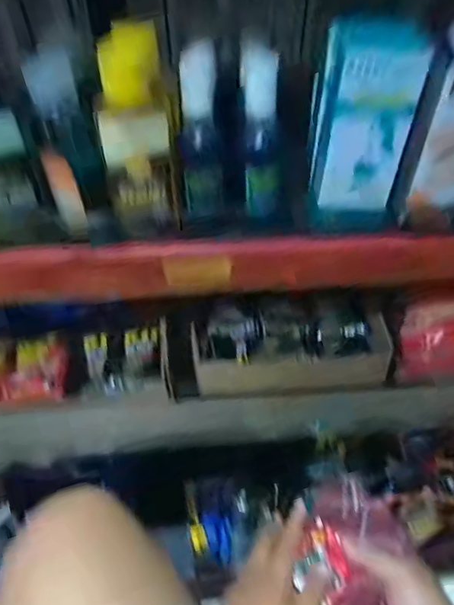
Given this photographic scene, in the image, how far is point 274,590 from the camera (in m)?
0.440

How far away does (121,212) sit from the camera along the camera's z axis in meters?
0.359

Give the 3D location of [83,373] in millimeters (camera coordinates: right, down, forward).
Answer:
(-163, 83, 583)

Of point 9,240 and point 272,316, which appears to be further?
point 272,316

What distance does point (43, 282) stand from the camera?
466 millimetres

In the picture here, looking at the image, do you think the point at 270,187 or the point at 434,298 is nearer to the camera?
the point at 270,187

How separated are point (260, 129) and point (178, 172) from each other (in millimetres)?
61

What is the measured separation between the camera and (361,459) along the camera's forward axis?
28.86 inches

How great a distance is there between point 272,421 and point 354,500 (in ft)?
0.454

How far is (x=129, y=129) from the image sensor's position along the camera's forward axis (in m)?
0.327

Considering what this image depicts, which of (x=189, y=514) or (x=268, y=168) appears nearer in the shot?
(x=268, y=168)

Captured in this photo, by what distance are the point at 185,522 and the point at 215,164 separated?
65.5 cm

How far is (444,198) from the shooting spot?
367 mm

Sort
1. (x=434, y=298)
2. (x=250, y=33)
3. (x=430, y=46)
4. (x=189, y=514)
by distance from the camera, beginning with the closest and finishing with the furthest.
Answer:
(x=430, y=46) → (x=250, y=33) → (x=434, y=298) → (x=189, y=514)

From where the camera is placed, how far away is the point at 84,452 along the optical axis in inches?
22.39

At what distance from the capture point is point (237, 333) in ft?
1.955

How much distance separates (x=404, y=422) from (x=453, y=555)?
36.8cm

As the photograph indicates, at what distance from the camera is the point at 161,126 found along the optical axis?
1.079 feet

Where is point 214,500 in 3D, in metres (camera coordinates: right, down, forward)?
(-0.021, 0.335, 0.825)

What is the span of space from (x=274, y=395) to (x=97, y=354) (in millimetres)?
215

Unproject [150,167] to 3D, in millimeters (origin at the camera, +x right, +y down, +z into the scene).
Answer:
(-49, -85, 342)

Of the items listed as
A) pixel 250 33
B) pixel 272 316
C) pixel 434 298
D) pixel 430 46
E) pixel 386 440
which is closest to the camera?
pixel 430 46

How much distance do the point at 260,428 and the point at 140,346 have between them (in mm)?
176
